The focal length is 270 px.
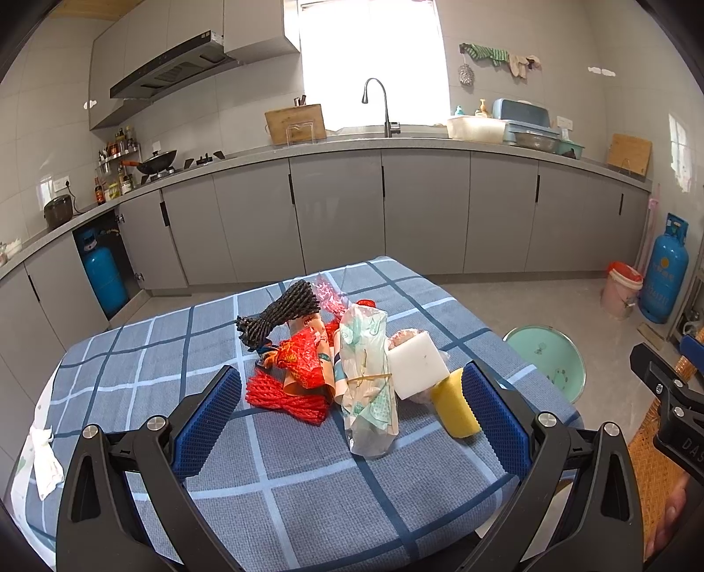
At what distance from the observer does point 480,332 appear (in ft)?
1.298

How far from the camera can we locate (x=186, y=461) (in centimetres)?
5.8

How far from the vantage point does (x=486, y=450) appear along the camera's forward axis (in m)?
0.230

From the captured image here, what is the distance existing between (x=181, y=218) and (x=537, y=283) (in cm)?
212.5

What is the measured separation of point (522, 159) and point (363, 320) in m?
1.313

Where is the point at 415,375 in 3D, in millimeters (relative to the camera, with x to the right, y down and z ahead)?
(66, 85, 254)

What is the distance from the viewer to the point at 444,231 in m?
1.268

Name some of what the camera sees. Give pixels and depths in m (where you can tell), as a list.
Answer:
- white foam block (416,365): 0.256 m
- clear bag (370,387)
- yellow sponge (456,412): 0.241 m
- trash (348,361): 0.268 m

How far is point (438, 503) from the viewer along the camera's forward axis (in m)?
0.190

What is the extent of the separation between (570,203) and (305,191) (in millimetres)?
1450

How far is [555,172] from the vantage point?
1025 millimetres

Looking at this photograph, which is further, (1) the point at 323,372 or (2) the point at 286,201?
(2) the point at 286,201

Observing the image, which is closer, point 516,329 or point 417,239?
point 516,329

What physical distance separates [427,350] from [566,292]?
157.0cm

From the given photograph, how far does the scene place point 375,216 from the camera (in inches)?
49.56

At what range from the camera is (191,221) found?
1314mm

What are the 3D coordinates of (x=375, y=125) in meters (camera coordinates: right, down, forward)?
(0.171, -1.039, 1.501)

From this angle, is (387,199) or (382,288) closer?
(382,288)
